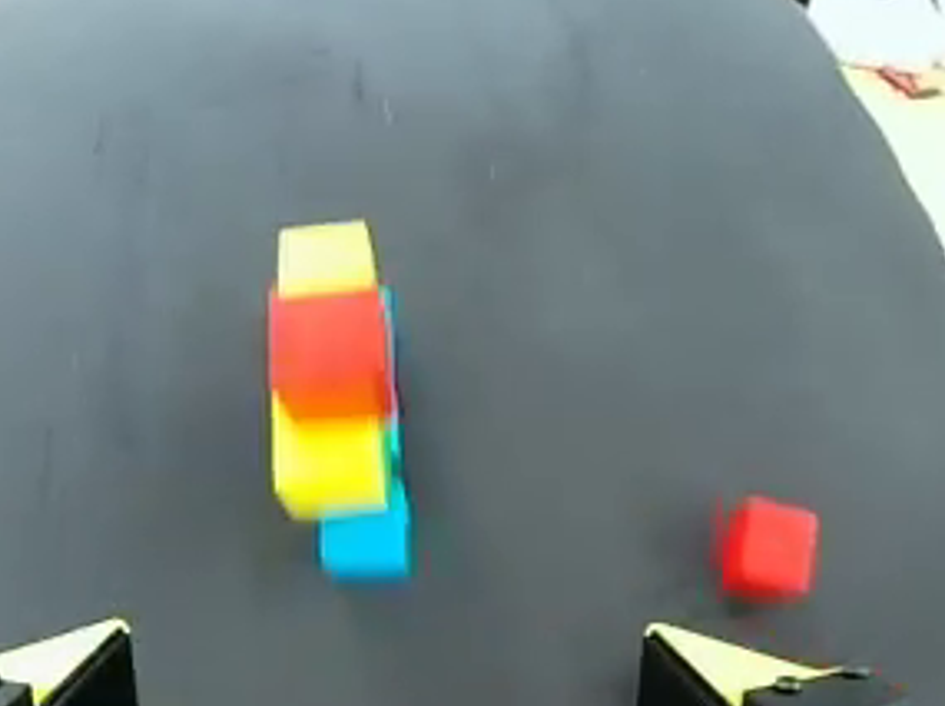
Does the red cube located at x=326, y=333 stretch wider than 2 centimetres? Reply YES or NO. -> YES.
